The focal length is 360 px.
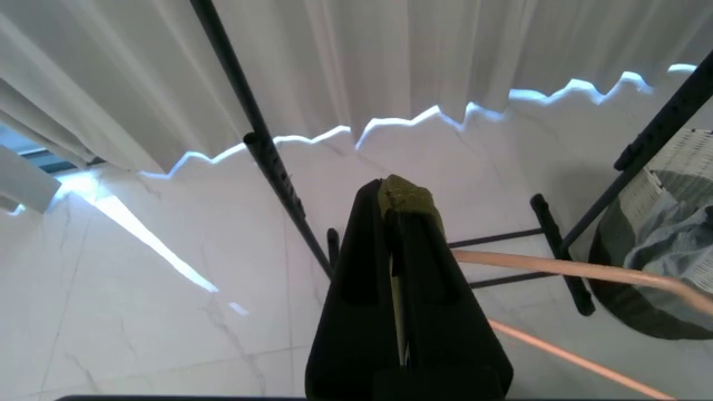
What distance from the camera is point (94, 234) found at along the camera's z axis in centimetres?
139.1

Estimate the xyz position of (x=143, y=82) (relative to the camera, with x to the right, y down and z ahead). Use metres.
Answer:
(-0.690, -0.391, 1.166)

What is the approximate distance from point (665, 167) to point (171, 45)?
1402 millimetres

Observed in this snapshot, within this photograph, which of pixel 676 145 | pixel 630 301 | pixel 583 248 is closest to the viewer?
pixel 676 145

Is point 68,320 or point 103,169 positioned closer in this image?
point 68,320

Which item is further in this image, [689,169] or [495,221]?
[495,221]

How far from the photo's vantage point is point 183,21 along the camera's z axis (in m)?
1.006

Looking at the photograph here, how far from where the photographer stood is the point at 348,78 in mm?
1240

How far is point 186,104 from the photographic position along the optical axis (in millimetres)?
1267

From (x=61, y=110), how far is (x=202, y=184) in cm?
51.5

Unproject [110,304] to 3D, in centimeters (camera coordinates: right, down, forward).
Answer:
(-84.6, 35.3, 124.0)

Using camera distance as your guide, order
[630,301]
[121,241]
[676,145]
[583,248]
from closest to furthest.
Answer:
1. [676,145]
2. [630,301]
3. [583,248]
4. [121,241]

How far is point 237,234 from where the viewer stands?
1325 millimetres

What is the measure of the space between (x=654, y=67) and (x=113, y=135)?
2063 mm

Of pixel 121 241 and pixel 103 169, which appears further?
pixel 103 169

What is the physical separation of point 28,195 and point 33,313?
48.3cm

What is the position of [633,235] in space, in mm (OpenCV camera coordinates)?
(640, 75, 826)

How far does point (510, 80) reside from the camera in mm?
1316

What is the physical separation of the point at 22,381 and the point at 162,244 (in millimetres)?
566

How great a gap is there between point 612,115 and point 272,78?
1.304m

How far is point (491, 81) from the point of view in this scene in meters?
1.348

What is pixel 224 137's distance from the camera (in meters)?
1.438

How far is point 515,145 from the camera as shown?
54.43 inches
